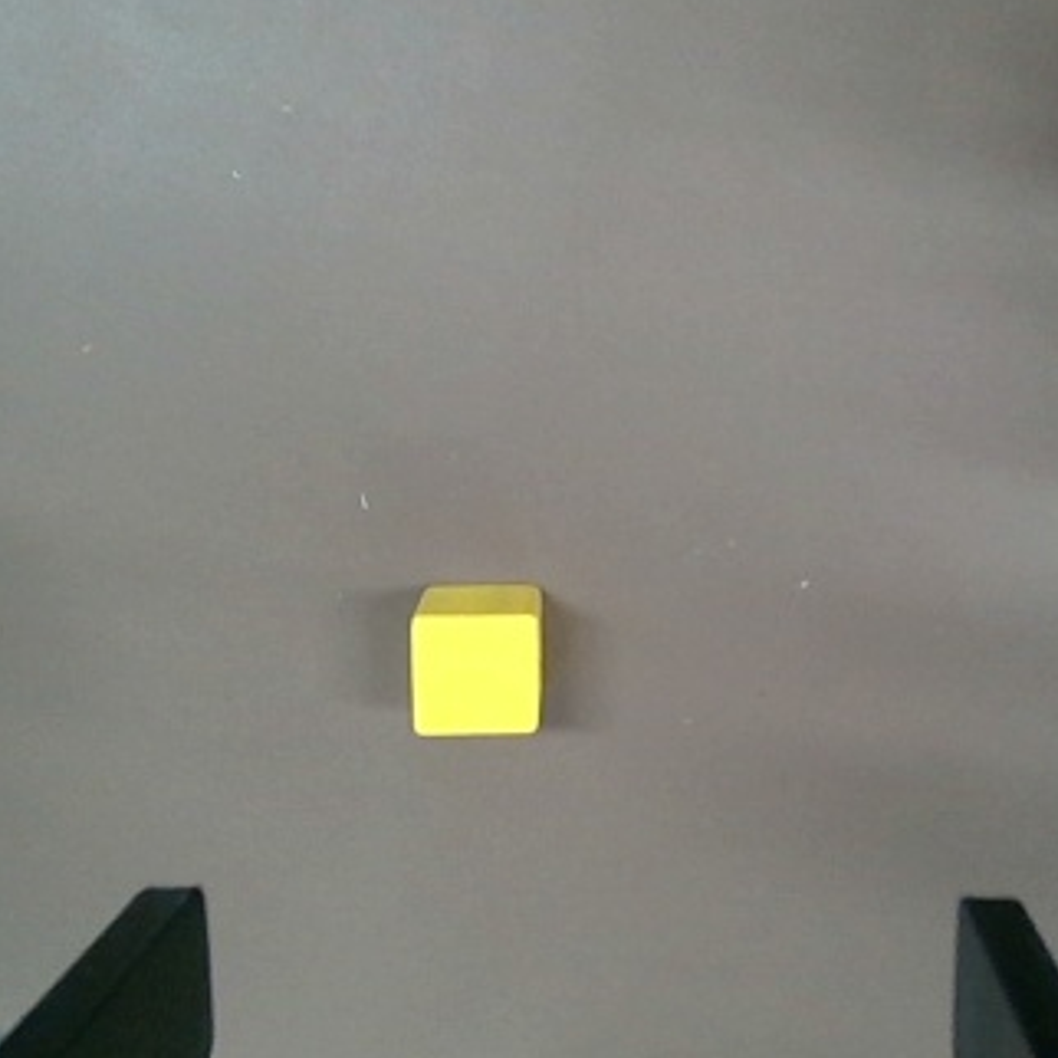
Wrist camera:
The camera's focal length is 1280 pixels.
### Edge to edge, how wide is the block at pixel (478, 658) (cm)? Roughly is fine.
5 centimetres

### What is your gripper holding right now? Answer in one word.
Nothing

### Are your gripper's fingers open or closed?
Open, spread wide apart

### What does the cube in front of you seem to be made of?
It seems to be made of painted wood or plastic.

